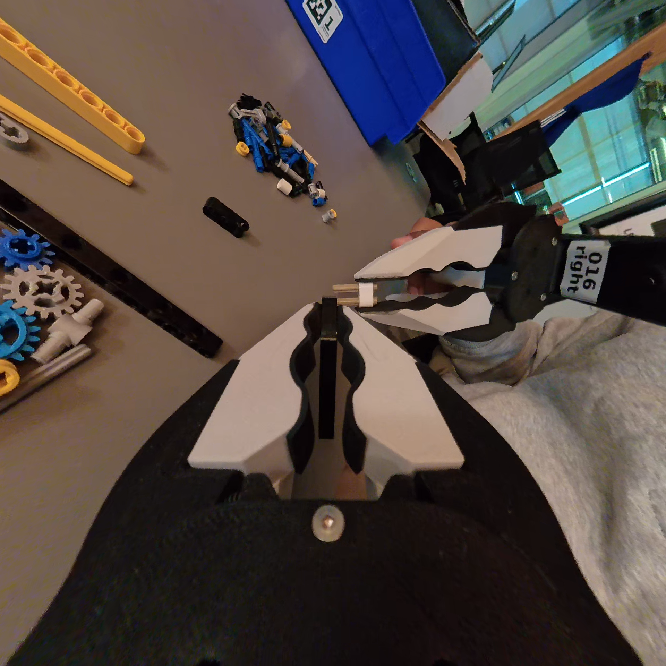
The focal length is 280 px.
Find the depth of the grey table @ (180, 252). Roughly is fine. 13 centimetres
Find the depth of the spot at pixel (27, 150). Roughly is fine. 10 centimetres
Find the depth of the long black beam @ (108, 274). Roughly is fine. 10 centimetres
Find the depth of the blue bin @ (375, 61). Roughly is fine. 31 centimetres
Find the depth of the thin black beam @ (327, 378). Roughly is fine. 13 centimetres
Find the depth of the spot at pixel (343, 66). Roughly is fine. 32 centimetres
